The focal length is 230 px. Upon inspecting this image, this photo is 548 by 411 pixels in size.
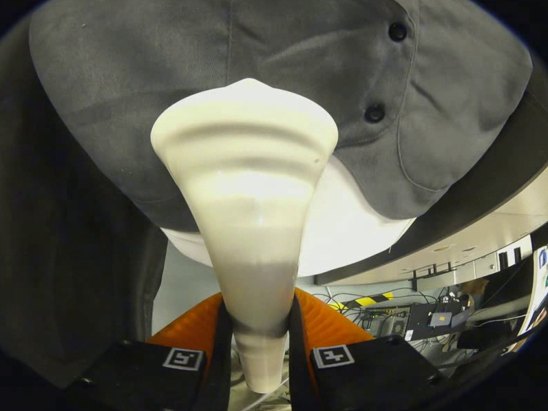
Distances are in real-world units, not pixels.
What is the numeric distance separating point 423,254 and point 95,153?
1.594 ft

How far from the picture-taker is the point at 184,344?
0.08m

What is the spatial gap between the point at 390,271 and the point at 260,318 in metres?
0.53

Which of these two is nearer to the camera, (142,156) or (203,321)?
(203,321)

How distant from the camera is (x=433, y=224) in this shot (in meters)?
0.27

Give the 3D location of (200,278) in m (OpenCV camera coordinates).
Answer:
(-0.326, 0.379, 0.928)

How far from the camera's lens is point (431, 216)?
27.6 cm

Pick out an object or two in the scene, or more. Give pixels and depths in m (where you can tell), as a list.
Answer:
- buttons (397, 32)
- grey buttoned shirt (294, 36): 0.086 m

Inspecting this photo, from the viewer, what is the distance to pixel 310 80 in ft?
0.37

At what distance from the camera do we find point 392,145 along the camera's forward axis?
0.523 ft

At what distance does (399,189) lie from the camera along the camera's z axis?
0.653 ft

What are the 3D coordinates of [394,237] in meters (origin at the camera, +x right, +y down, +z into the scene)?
(0.171, 0.051, 0.284)

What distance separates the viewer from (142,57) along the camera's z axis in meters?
0.08

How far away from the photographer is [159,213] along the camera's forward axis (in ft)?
0.64

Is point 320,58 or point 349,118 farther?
point 349,118

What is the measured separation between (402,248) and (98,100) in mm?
457

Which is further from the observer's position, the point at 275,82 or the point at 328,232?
the point at 328,232

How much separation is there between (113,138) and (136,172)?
0.04m
